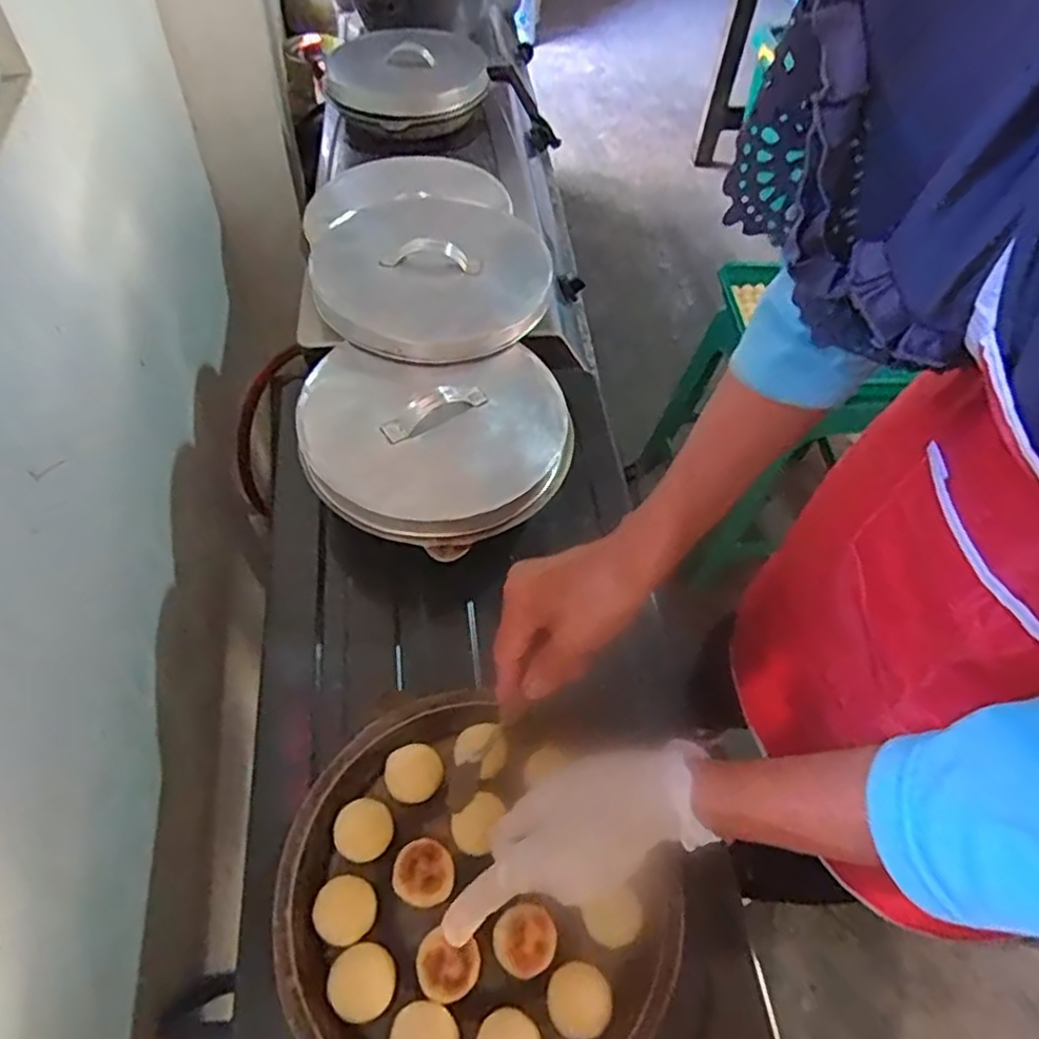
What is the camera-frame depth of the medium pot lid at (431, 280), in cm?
75.2
